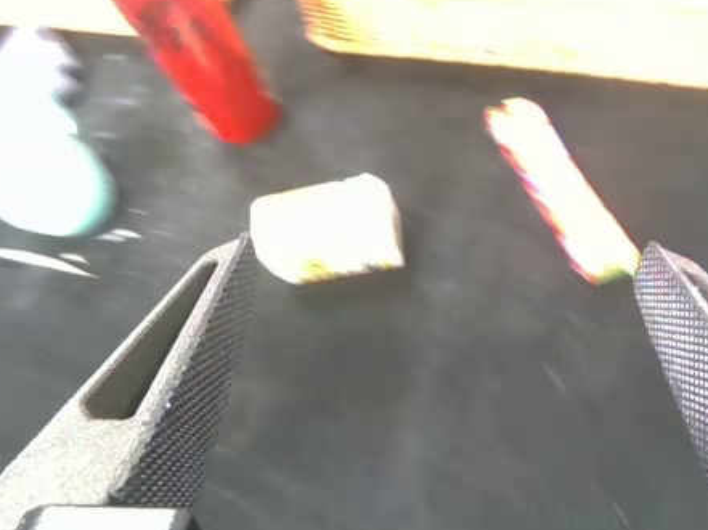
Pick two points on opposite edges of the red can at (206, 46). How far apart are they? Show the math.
Physical size: about 5.7 cm
Endpoints: (165, 77), (235, 25)
Size in pixels = sqrt((235 - 165)^2 + (77 - 25)^2) = 87 px
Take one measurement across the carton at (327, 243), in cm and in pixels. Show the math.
Physical size: about 5.9 cm
Endpoints: (317, 185), (334, 278)
Size in pixels = sqrt((334 - 317)^2 + (278 - 185)^2) = 95 px
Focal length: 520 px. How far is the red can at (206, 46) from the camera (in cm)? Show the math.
Distance from the camera = focal length * physical size / size in pixels = 520 * 5.7 / 87 = 34.1 cm
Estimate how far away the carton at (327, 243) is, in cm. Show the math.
Distance from the camera = focal length * physical size / size in pixels = 520 * 5.9 / 95 = 32.3 cm
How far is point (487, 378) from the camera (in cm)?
29.9
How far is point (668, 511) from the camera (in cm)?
25.6
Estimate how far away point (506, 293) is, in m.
0.32
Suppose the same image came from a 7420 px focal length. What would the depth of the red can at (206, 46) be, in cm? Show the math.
Distance from the camera = focal length * physical size / size in pixels = 7420 * 5.7 / 87 = 486.1 cm
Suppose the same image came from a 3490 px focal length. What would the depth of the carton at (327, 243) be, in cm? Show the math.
Distance from the camera = focal length * physical size / size in pixels = 3490 * 5.9 / 95 = 216.7 cm
